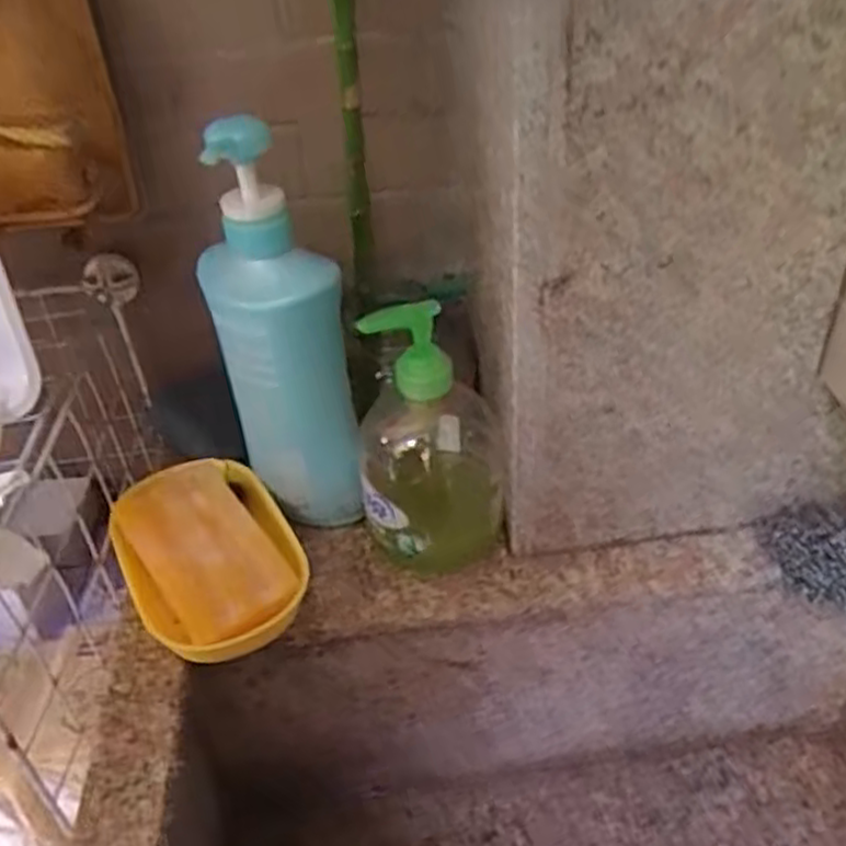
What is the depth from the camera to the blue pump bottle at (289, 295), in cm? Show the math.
Opposite edges: (224, 116), (341, 526)
Actual size parallel to the image plane: about 24.8 cm
Size in pixels = sqrt((341 - 224)^2 + (526 - 116)^2) = 426 px
Focal length: about 820 px
Depth = focal length * actual size / size in pixels = 820 * 24.8 / 426 = 47.7 cm
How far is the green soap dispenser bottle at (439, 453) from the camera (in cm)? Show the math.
Opposite edges: (427, 299), (435, 573)
Actual size parallel to the image plane: about 16.3 cm
Size in pixels = sqrt((435 - 427)^2 + (573 - 299)^2) = 274 px
Depth = focal length * actual size / size in pixels = 820 * 16.3 / 274 = 48.8 cm
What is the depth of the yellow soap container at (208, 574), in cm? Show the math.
Opposite edges: (167, 468), (258, 649)
Actual size parallel to the image plane: about 12.3 cm
Size in pixels = sqrt((258 - 167)^2 + (649 - 468)^2) = 203 px
Depth = focal length * actual size / size in pixels = 820 * 12.3 / 203 = 49.7 cm
